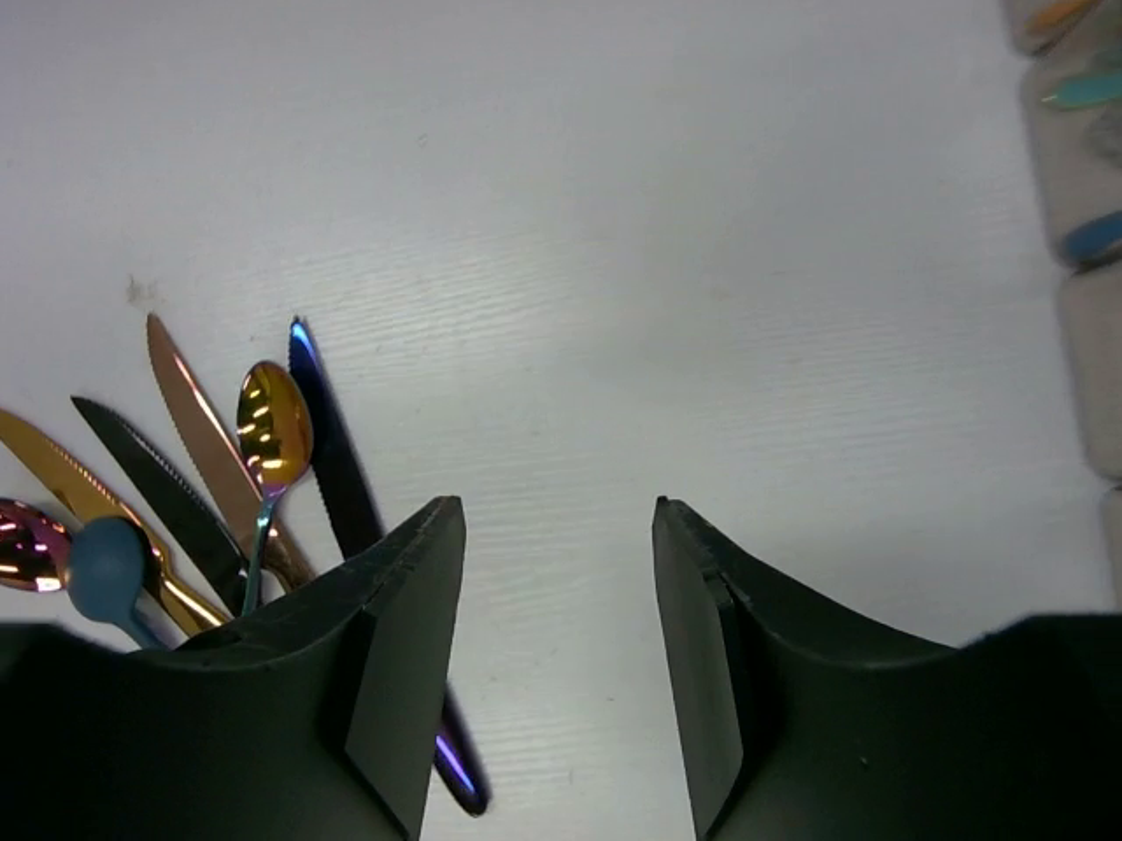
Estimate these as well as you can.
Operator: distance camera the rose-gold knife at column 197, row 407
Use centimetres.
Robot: Approximately 28.8 centimetres
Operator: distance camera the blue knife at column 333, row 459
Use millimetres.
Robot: Approximately 278 millimetres
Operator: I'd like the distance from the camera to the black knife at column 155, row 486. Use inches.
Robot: Approximately 11.4 inches
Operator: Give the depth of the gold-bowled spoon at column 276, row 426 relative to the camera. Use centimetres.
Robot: Approximately 26.9 centimetres
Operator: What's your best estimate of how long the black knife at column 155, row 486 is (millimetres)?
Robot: Approximately 102 millimetres
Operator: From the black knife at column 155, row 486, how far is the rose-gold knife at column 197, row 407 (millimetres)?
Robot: Approximately 38 millimetres
